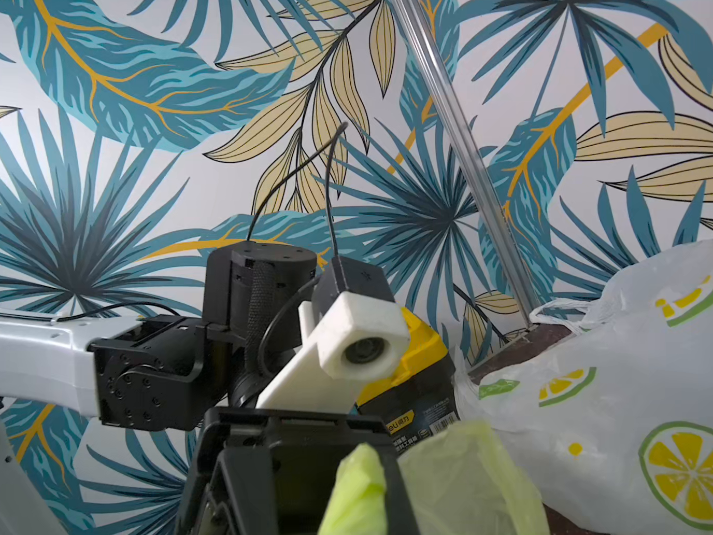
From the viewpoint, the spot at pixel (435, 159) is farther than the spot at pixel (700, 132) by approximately 375 mm.
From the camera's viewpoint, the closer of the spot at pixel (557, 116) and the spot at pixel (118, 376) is the spot at pixel (118, 376).
